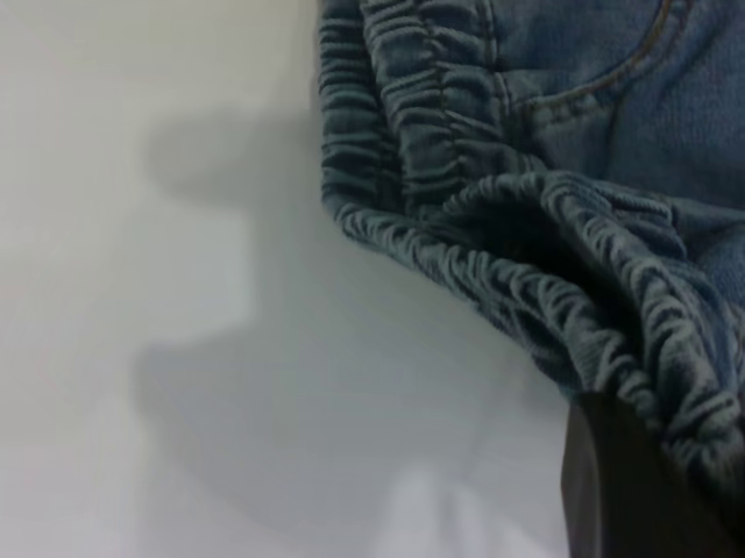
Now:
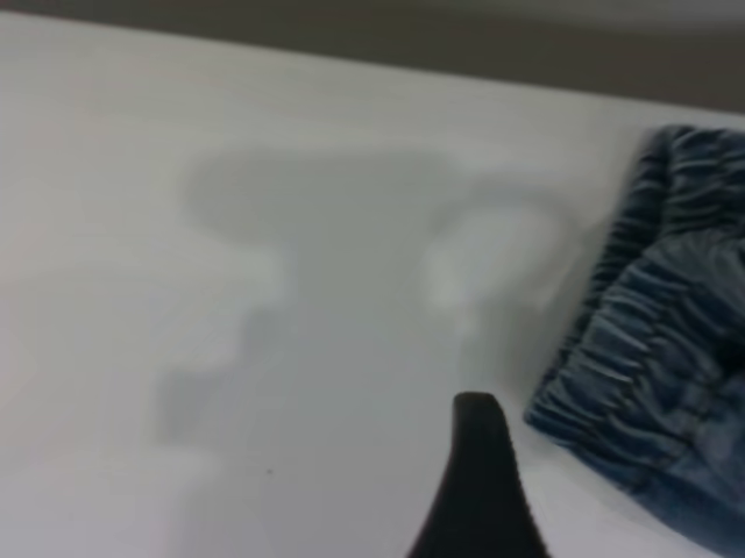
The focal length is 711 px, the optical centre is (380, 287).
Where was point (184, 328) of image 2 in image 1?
out of view
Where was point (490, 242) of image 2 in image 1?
out of view
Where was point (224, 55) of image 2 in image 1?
out of view
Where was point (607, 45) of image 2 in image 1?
out of view
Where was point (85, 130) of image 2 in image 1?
out of view
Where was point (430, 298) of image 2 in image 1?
out of view
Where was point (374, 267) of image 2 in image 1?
out of view
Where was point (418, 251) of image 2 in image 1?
out of view
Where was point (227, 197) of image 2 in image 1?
out of view
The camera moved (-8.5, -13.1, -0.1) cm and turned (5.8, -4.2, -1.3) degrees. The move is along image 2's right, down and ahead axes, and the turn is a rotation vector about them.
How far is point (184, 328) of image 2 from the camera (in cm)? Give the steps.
Match in image 1: out of view, so can't triangulate
Depth by eye ≈ 23.6 cm
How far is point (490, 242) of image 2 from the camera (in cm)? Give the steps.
Match in image 1: out of view, so can't triangulate
Depth by eye ≈ 24.8 cm
